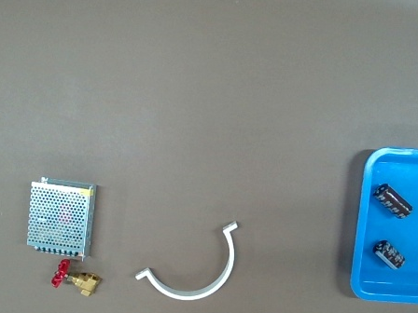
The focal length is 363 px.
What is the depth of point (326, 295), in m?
0.656
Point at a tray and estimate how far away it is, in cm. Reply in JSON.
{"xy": [360, 225], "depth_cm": 60.6}
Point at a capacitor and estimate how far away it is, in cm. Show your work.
Position in the image: (389, 254)
Opposite edges: (376, 243), (400, 266)
Size in the image = √((400 − 376)² + (266 − 243)²) = 33 px
Physical size ≈ 5.5 cm
Distance from the camera = focal length × physical size ÷ size in the image = 363 × 5.5 ÷ 33 = 60.5 cm
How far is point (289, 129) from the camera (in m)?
0.617
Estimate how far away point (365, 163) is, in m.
0.623
